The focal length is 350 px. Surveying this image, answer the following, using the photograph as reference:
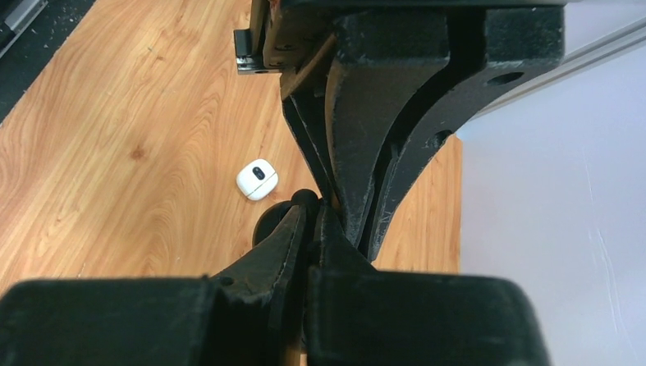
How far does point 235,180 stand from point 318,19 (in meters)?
0.41

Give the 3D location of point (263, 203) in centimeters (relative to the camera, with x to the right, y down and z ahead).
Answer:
(-7.9, 2.7, 47.2)

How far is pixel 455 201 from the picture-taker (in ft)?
2.42

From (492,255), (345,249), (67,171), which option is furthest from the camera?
(492,255)

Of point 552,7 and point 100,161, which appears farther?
point 100,161

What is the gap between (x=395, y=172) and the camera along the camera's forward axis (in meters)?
0.12

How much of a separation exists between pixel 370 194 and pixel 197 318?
0.317 feet

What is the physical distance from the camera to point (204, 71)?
0.47 m

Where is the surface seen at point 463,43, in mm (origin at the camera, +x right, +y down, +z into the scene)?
(30, -30, 74)

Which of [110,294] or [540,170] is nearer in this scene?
[110,294]

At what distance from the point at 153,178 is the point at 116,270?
104 millimetres

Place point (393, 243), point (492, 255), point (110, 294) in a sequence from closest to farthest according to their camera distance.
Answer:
point (110, 294), point (393, 243), point (492, 255)

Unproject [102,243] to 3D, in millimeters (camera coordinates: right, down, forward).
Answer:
(-222, 60, 351)

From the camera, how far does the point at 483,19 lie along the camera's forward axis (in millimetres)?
68

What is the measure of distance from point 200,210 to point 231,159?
80mm

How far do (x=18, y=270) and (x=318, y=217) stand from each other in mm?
328

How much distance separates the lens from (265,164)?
462mm

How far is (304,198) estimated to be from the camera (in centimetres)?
15.0

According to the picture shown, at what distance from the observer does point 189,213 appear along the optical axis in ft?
1.35

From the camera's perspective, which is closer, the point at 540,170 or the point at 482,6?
the point at 482,6

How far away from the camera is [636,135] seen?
53.2cm

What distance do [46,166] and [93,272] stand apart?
11.3 cm

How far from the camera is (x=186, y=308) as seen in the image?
0.03 m
